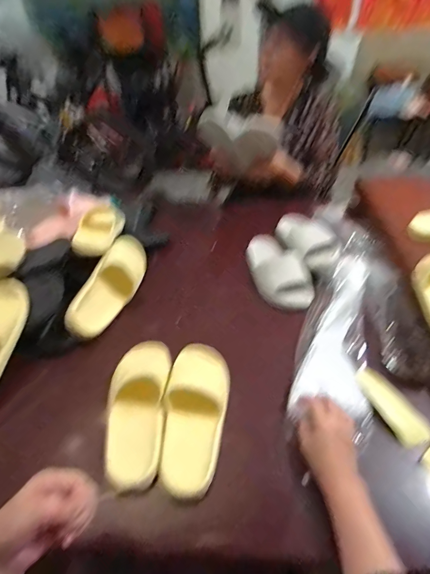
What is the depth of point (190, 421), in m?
0.504
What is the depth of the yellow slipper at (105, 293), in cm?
73.3
